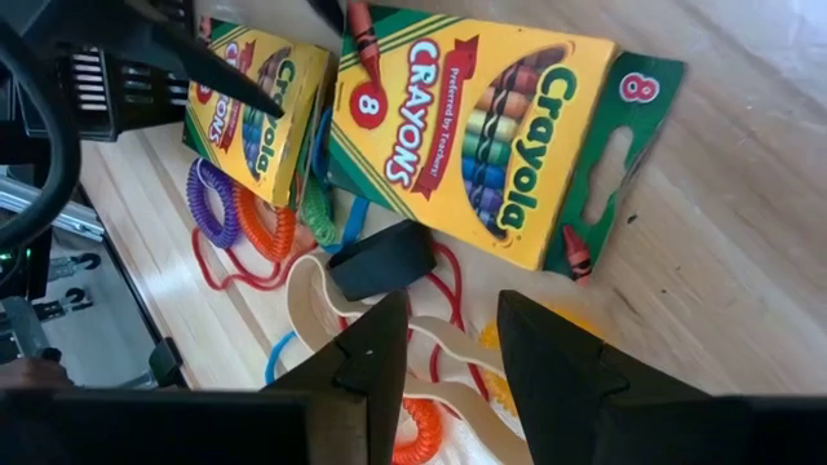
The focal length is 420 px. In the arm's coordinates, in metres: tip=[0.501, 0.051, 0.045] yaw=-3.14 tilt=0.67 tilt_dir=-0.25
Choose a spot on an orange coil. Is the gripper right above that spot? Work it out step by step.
Orange coil: pixel (274, 244)
Going straight down, the gripper lands at: (515, 272)
Offset right in the picture ≈ -0.135 m
Offset up in the picture ≈ -0.011 m (measured parallel to the ground, though from here the point appears above the landing spot)
Picture right, in the arm's axes = (cos(yaw), sin(yaw)) = (cos(-3.14), sin(-3.14)) = (-1.000, -0.002)
Picture up, in the arm's axes = (-sin(yaw), cos(yaw)) = (0.002, -1.000)
Move = offset right · picture right + offset up · picture up = -0.135 · (-1.000, -0.002) + (-0.011) · (0.002, -1.000) = (0.135, 0.011) m
New position = tip + move = (0.501, 0.051) + (0.135, 0.011) = (0.636, 0.062) m
Length of the move = √(0.135² + 0.011²) = 0.135 m
Lined up (within 0.02 m)? 0.135 ≥ 0.02, so no
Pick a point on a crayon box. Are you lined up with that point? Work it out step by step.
Crayon box: pixel (481, 103)
Going straight down, the gripper lands at: (515, 272)
Offset right in the picture ≈ -0.014 m
Offset up in the picture ≈ 0.054 m
Picture right, in the arm's axes = (cos(yaw), sin(yaw)) = (cos(-3.14), sin(-3.14)) = (-1.000, -0.002)
Picture up, in the arm's axes = (-sin(yaw), cos(yaw)) = (0.002, -1.000)
Move = offset right · picture right + offset up · picture up = -0.014 · (-1.000, -0.002) + 0.054 · (0.002, -1.000) = (0.014, -0.054) m
New position = tip + move = (0.501, 0.051) + (0.014, -0.054) = (0.515, -0.003) m
Length of the move = √(0.014² + (-0.054)²) = 0.056 m
Lined up (within 0.02 m)? 0.056 ≥ 0.02, so no
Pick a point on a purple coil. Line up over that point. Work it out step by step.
Purple coil: pixel (222, 234)
Going straight down, the gripper lands at: (515, 272)
Offset right in the picture ≈ -0.190 m
Offset up in the picture ≈ -0.012 m (measured parallel to the ground, though from here the point appears above the landing spot)
Picture right, in the arm's axes = (cos(yaw), sin(yaw)) = (cos(-3.14), sin(-3.14)) = (-1.000, -0.002)
Picture up, in the arm's axes = (-sin(yaw), cos(yaw)) = (0.002, -1.000)
Move = offset right · picture right + offset up · picture up = -0.190 · (-1.000, -0.002) + (-0.012) · (0.002, -1.000) = (0.190, 0.012) m
New position = tip + move = (0.501, 0.051) + (0.190, 0.012) = (0.691, 0.063) m
Length of the move = √(0.190² + 0.012²) = 0.190 m
Already lined up (within 0.02 m)? 0.190 ≥ 0.02, so no
